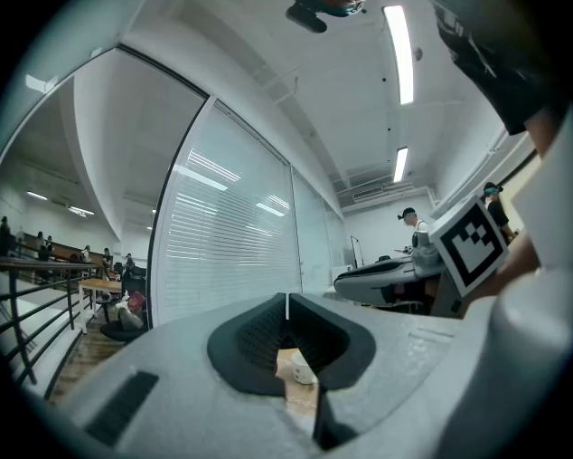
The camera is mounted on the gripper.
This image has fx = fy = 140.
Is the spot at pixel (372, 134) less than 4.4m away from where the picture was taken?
Yes.
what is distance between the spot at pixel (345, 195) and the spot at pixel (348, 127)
~2.23m.
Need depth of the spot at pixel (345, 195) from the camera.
~3.98m.
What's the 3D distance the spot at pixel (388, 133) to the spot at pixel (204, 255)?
~3.49m.
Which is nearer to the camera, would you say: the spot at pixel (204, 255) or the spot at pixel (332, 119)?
The spot at pixel (204, 255).
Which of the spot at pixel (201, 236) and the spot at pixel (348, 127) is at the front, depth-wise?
The spot at pixel (201, 236).
